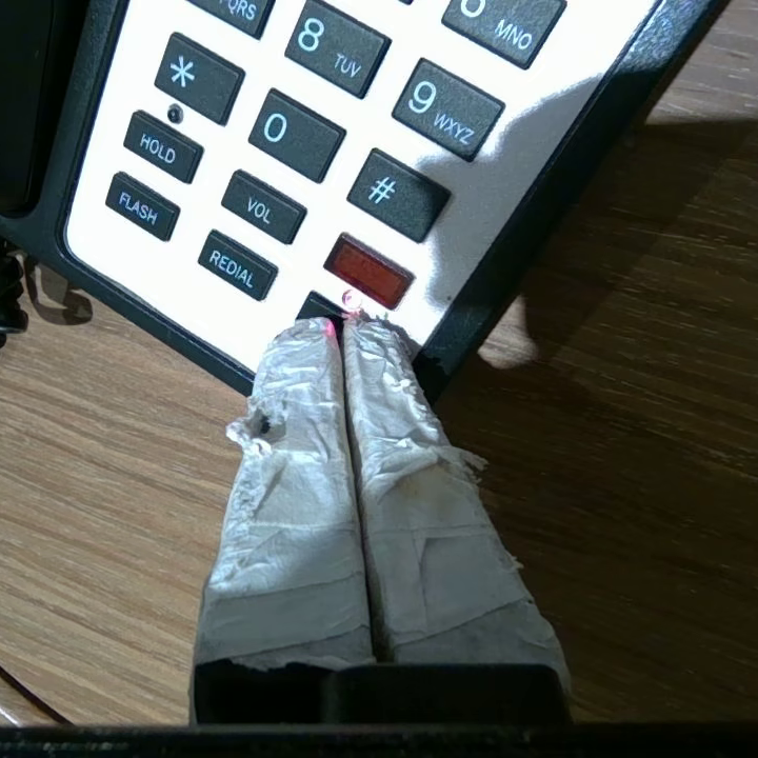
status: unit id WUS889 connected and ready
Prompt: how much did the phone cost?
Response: can't tell from the photo

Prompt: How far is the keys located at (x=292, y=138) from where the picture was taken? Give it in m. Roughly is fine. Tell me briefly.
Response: The keys located at (x=292, y=138) sits 0.11 m from the camera.

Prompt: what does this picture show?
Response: a gripper with white taped fingers reaching toward the keypad of a black and white phone on a wooden surface.

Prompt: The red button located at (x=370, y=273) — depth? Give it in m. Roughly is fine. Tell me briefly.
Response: The red button located at (x=370, y=273) is at a depth of 0.11 m.

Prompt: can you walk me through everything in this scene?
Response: a black phone with a white keypad panel sits at an angle on a wood-grain surface, with dark keys marked with numbers, symbols and words like hold, flash and redial. a gripper with two fingers wrapped in worn white tape reaches in from the bottom, its tips near the lower edge of the keypad. bright light falls on the keypad, and the right side of the scene is in shadow.

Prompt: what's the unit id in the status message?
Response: the unit id is WUS889.

